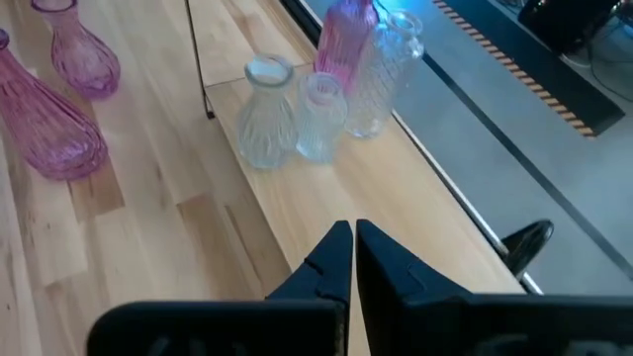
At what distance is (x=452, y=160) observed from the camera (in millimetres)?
1578

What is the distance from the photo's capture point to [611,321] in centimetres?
3.5

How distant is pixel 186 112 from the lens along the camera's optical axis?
402 millimetres

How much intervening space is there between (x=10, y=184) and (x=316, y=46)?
41.6 cm

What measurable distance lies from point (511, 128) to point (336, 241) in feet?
6.64

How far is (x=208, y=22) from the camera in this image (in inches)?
19.56

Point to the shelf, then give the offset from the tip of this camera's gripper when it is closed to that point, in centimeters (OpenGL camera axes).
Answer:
(296, 214), offset (-3.7, -1.5, -20.3)

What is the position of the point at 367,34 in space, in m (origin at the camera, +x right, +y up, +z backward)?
(0.045, 0.150, -0.331)

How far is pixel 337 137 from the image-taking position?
1.058 ft

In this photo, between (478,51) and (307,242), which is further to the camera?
(478,51)

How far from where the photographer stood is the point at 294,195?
1.055 feet

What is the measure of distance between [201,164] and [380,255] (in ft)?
1.09

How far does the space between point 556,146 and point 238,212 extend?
201.5 cm

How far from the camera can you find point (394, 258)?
0.247ft

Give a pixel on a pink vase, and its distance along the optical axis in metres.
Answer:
(345, 40), 0.337 metres

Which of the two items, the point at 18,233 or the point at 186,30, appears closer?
the point at 18,233

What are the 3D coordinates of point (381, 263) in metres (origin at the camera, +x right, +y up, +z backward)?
(0.013, -0.019, -0.073)

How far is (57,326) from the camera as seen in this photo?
0.27m

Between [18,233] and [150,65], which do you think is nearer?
[18,233]
